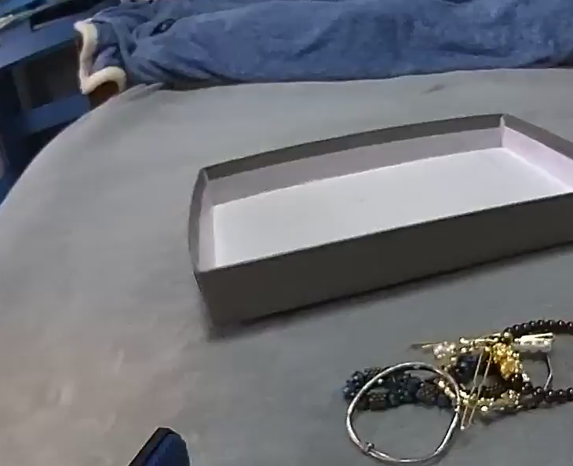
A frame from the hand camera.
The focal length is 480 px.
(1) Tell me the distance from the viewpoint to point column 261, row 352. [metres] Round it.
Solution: 0.24 metres
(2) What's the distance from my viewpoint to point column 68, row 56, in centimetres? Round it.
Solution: 176 centimetres
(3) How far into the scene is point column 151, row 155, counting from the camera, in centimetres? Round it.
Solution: 63 centimetres
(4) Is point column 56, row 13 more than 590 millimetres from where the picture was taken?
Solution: yes
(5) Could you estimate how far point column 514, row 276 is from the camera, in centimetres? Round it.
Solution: 26 centimetres
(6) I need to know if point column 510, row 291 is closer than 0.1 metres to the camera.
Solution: no
